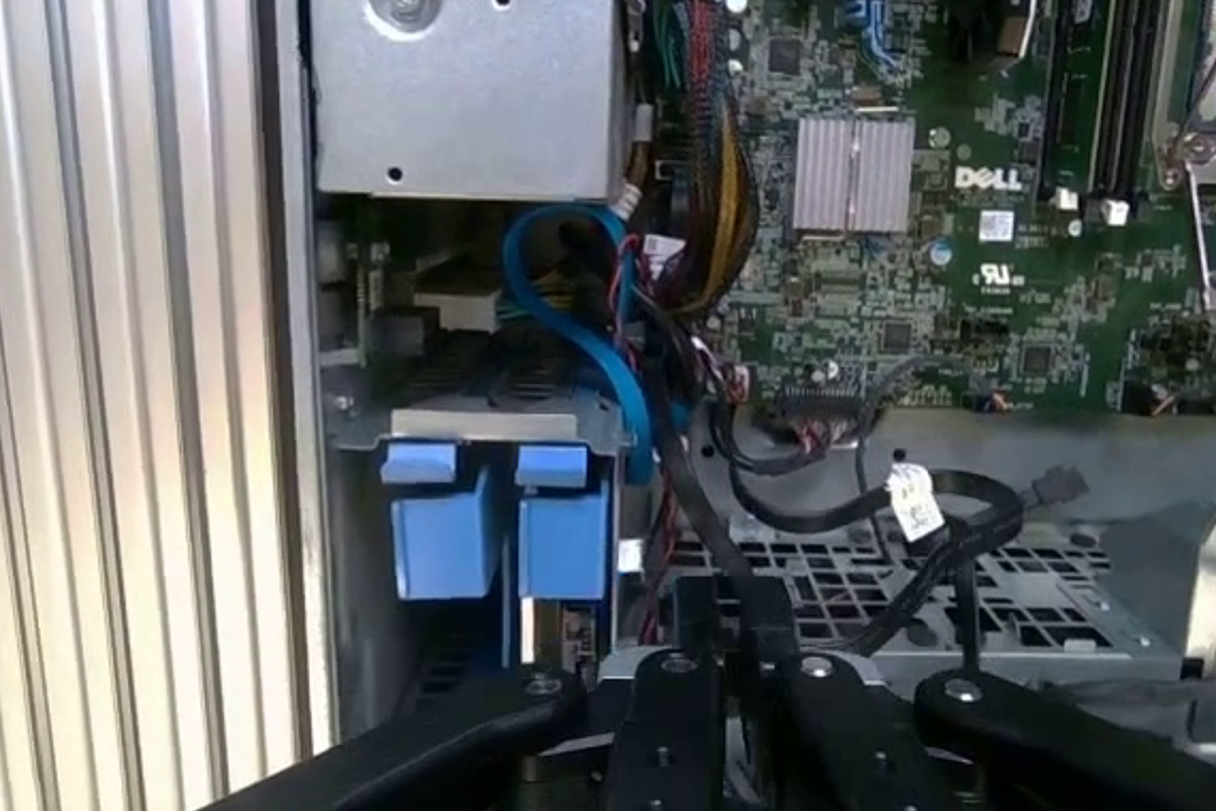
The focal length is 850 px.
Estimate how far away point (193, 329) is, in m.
0.352
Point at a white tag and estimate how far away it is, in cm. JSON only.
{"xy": [907, 485], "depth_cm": 23.8}
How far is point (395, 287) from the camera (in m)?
0.220
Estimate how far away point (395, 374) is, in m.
0.224
